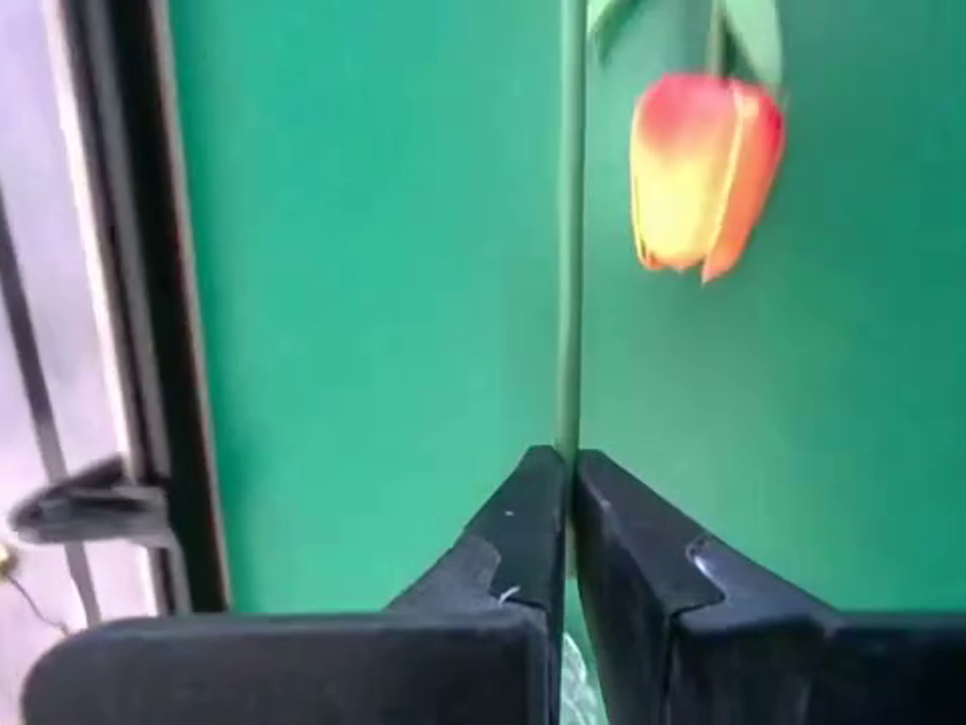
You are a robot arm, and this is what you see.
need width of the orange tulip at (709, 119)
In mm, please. I'd put it at 32 mm.
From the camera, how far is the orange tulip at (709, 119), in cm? Depth: 14.2 cm.
